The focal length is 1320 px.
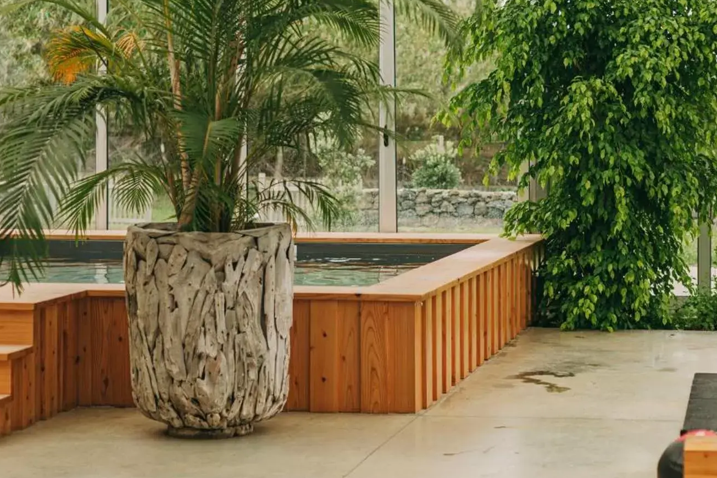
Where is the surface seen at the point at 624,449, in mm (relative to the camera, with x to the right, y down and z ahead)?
(1128, 892, 5585)

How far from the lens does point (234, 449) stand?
5.67 metres

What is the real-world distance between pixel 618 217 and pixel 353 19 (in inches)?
138

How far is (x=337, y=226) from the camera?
435 inches

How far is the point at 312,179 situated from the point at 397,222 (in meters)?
0.84

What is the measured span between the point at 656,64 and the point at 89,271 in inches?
169

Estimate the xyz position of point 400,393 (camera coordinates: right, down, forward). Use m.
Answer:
(0.20, 0.75, 6.44)

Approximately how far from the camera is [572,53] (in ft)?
29.4

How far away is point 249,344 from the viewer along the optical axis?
5671 millimetres

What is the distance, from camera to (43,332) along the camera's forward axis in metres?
6.28

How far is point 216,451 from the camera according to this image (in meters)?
5.64

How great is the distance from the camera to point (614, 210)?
29.6 ft

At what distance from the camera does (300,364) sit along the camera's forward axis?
6531 mm

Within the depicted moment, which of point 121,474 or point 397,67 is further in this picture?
point 397,67

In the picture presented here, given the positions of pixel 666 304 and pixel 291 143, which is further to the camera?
pixel 666 304

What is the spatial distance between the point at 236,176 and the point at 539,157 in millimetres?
3637

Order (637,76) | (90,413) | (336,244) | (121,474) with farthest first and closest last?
1. (336,244)
2. (637,76)
3. (90,413)
4. (121,474)

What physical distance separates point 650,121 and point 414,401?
11.4 ft

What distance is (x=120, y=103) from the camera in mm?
5655

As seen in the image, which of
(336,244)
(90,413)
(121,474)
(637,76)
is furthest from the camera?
(336,244)

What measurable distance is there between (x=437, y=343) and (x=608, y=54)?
317 centimetres

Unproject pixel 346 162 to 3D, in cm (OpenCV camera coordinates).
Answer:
(-10, -63, 1094)

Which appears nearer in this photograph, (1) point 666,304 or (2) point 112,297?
(2) point 112,297
